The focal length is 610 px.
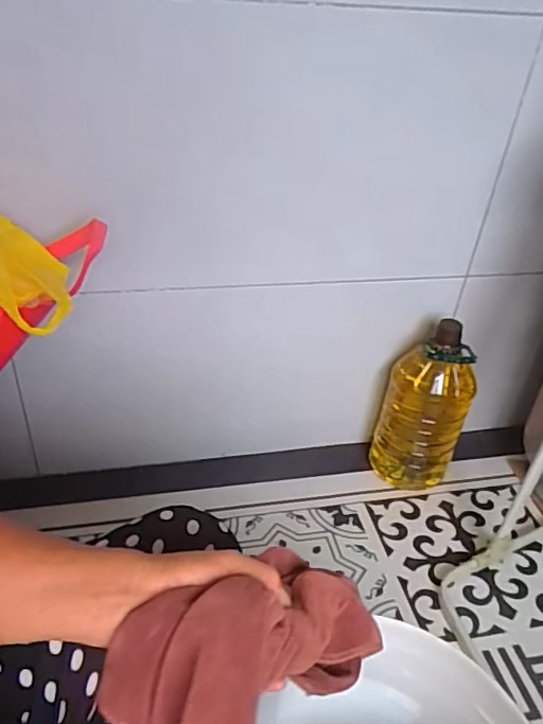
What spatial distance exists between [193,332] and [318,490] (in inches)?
15.76

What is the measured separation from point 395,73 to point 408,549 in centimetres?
77.9

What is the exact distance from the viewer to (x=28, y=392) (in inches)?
42.34

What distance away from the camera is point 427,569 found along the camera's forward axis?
3.473ft

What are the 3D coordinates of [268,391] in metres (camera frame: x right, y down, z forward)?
(-0.007, 0.064, 1.212)

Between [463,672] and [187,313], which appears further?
[187,313]

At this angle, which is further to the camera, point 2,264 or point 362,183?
point 362,183

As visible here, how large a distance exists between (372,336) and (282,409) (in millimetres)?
237

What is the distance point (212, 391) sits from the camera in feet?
3.837

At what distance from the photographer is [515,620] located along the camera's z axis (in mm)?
989

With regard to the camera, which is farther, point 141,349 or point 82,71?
point 141,349

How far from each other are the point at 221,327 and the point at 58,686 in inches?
26.96

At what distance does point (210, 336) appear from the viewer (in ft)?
3.564

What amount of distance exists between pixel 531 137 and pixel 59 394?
94.0cm

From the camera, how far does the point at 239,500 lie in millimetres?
1159

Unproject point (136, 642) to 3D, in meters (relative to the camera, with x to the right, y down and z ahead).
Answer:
(-0.090, 0.187, 0.386)

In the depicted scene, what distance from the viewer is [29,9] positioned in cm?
75.9

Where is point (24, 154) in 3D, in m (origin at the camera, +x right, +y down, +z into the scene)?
(-0.337, -0.278, 0.847)

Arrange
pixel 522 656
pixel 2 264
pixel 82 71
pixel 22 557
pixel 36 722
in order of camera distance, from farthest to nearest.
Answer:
pixel 522 656, pixel 82 71, pixel 2 264, pixel 36 722, pixel 22 557

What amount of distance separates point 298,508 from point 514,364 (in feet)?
1.707

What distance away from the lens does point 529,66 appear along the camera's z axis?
905mm

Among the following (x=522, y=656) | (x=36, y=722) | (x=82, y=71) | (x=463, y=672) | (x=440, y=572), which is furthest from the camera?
(x=440, y=572)

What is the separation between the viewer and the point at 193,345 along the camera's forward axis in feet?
3.583
